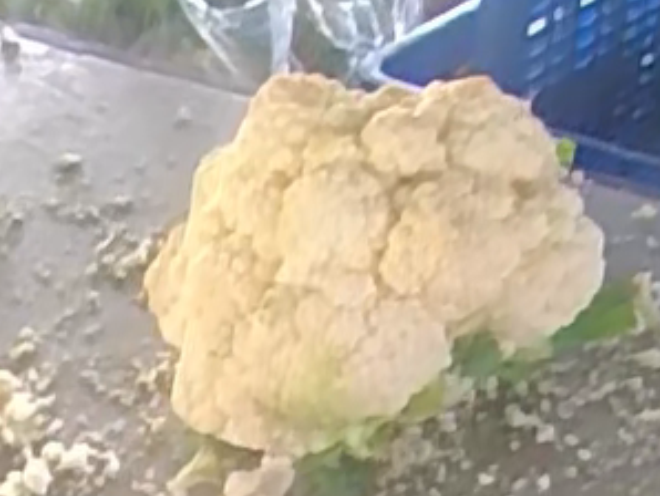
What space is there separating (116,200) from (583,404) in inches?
11.13

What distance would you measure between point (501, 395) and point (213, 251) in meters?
0.147

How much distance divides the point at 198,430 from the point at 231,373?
0.038m

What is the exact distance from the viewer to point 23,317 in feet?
2.035

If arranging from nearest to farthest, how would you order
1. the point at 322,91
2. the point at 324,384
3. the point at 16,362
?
the point at 324,384, the point at 322,91, the point at 16,362

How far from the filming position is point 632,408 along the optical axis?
55.7 centimetres

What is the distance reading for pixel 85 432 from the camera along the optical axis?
0.545 m

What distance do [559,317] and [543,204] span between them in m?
0.042

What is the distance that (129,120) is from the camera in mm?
803

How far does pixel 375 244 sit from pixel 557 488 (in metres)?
0.129

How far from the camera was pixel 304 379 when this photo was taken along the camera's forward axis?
1.498 ft

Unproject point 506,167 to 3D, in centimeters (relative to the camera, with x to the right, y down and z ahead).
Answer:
(6.4, -3.0, 48.7)

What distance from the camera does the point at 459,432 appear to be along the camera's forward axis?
0.542 meters

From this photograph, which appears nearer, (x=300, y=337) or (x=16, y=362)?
(x=300, y=337)

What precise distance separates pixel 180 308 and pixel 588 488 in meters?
0.174

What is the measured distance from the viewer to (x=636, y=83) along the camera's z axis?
1.065 metres

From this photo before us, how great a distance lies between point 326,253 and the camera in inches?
18.19

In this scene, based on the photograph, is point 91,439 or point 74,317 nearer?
point 91,439

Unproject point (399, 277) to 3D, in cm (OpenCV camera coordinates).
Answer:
(2.4, 1.0, 45.9)

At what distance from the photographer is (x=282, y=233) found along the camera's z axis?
475mm

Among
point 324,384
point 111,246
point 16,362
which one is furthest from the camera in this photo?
point 111,246

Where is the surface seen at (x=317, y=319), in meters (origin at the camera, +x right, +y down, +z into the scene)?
(-0.004, 0.025, 0.458)

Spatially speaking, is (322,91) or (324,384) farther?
(322,91)
